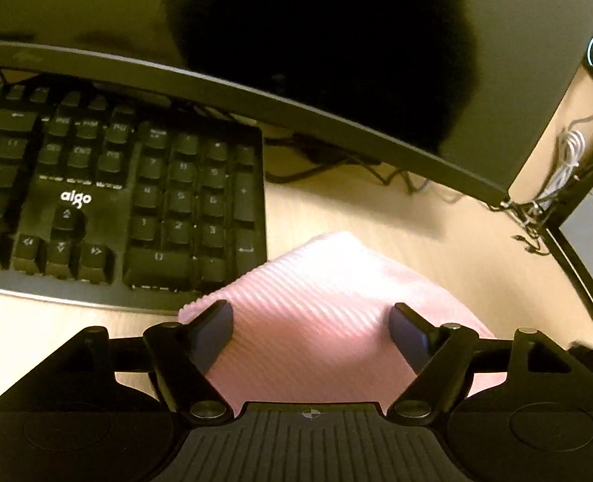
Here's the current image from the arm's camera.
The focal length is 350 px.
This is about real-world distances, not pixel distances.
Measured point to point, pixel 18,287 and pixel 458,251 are 38.7 cm apart.
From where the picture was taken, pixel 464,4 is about 14.8 cm away.
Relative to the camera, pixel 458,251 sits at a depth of 35.3 cm.
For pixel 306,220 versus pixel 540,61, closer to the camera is pixel 540,61.
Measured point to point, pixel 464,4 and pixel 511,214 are 46.1 cm apart.
